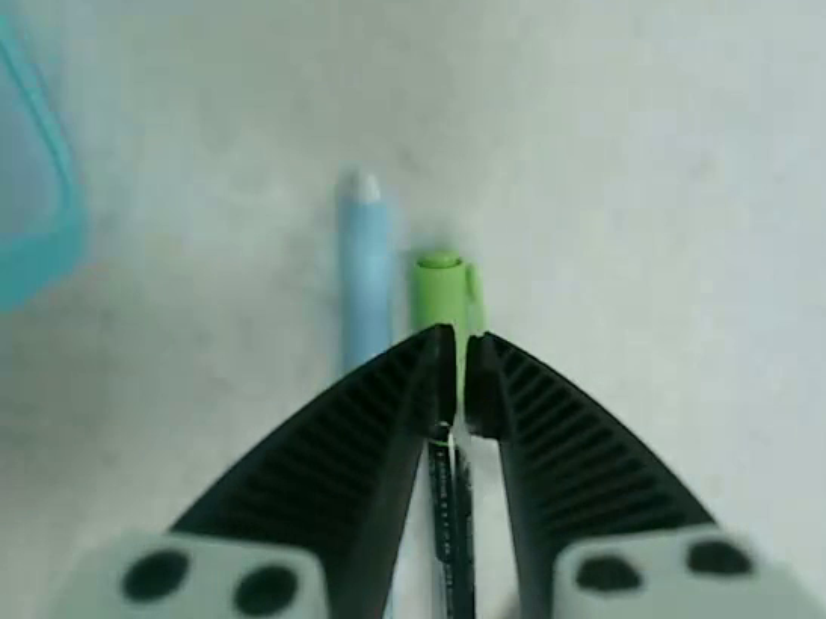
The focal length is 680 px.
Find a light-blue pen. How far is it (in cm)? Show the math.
Pixel: (364, 280)
Edge pixels: (339, 272), (391, 270)
Span in the image = sqrt((391 - 339)^2 + (272 - 270)^2) = 52 px
True span ≈ 1.2 cm
Depth = focal length * true span / span in the image = 680 * 1.2 / 52 = 15.7 cm
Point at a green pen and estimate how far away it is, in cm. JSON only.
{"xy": [440, 284], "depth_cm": 15.1}
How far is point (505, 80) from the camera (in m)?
0.15
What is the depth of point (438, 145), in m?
0.15
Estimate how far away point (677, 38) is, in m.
0.15
